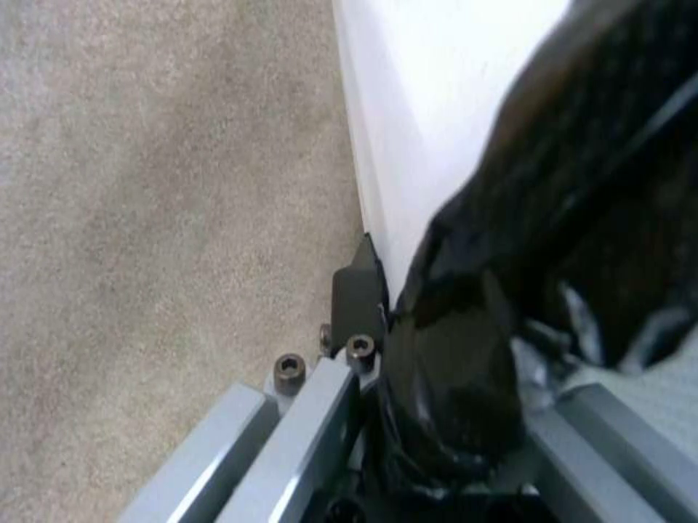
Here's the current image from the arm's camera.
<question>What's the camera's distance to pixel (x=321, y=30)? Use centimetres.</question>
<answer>About 39.3 centimetres.</answer>
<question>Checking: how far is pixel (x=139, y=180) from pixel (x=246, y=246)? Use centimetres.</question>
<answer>About 9.8 centimetres.</answer>
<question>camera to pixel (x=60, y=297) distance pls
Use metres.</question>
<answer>About 0.271 metres.</answer>
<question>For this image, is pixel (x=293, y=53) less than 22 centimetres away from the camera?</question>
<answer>Nope.</answer>
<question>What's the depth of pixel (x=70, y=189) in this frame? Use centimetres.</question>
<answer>About 27.8 centimetres.</answer>
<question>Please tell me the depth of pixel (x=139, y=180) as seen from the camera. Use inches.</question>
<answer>About 11.9 inches.</answer>
